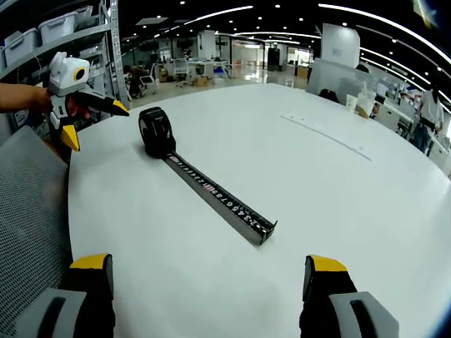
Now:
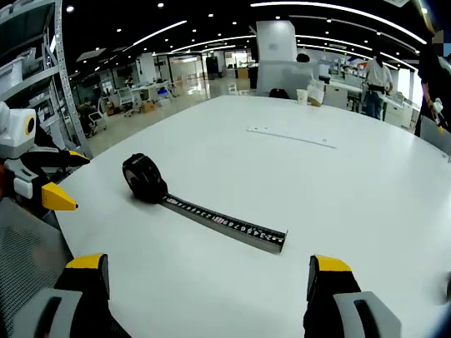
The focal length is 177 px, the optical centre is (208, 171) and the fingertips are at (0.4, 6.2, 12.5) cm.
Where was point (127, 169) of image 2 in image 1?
[141, 119]
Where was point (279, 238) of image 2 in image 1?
[264, 228]
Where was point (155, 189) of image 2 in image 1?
[163, 144]
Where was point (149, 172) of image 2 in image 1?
[158, 124]
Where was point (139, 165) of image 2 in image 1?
[152, 116]
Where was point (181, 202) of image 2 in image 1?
[182, 162]
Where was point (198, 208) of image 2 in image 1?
[195, 171]
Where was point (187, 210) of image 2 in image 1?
[184, 170]
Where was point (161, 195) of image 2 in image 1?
[167, 151]
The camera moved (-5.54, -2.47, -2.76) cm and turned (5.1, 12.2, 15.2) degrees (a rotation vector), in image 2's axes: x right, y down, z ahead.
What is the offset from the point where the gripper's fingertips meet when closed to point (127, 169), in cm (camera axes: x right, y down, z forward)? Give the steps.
In image 1: (141, 119)
Lens distortion: small
Corrected for the turn = (141, 119) rotated by (-5.1, -12.2, -15.2) degrees = (85, 157)
Shift in x = 85 - 127 = -42 px
Pixels from centre = 85 - 208 = -123 px
Depth = (focal length * move right - pixels from centre * move ahead) / shift = (177 * (-5.54) - (-123) * (-2.76)) / (-42) = (-980.58 - 339.48) / (-42) = -1320.06 / (-42) = 31.4 cm
Right of the camera: about -15.7 cm
Down from the camera: about -0.3 cm
Offset = (right, down, depth) - fingertips = (-15.7, -0.3, 31.4) - (0.4, 6.2, 12.5) = (-16.1, -6.5, 18.9) cm
Would the fingertips close on that exact spot? no
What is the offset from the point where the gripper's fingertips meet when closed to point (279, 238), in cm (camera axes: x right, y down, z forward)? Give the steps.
In image 1: (264, 228)
Lens distortion: too large to triangulate
Estimated depth: about 21.1 cm
Right of the camera: about 9.4 cm
Down from the camera: about 9.0 cm
Offset = (right, down, depth) - fingertips = (9.4, 9.0, 21.1) - (0.4, 6.2, 12.5) = (9.0, 2.8, 8.6) cm
Would the fingertips close on that exact spot? no
